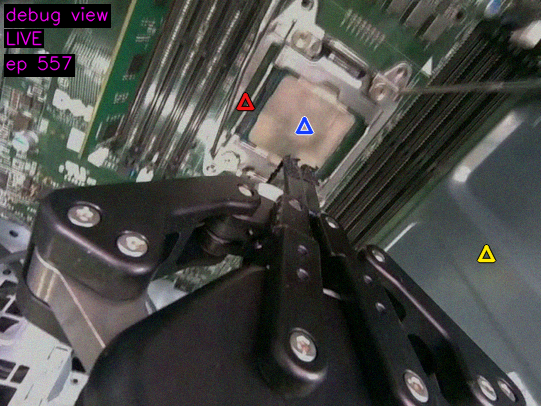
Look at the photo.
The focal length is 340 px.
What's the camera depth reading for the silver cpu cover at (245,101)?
About 16.4 centimeters
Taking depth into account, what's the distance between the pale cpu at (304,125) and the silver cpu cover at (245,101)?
About 3.1 centimeters
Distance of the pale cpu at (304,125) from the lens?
About 16.7 centimeters
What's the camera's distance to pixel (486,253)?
About 15.4 centimeters
